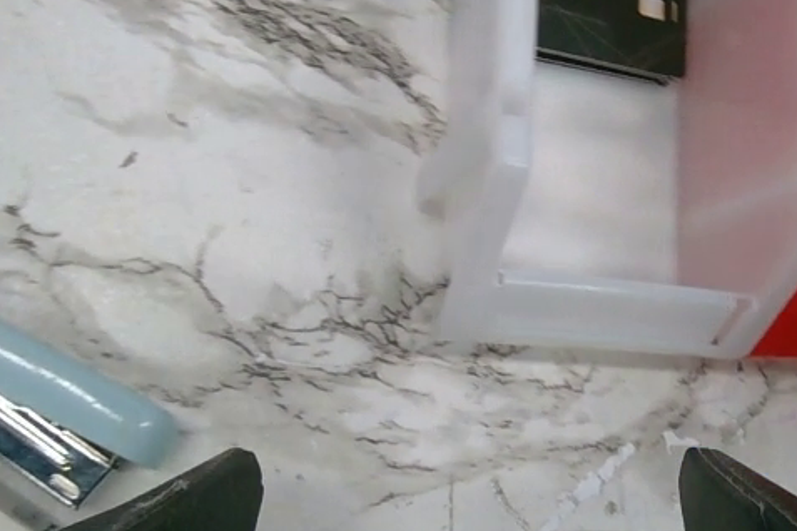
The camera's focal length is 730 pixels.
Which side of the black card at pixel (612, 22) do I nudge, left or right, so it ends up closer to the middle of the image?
right
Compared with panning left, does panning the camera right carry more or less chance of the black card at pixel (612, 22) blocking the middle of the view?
more
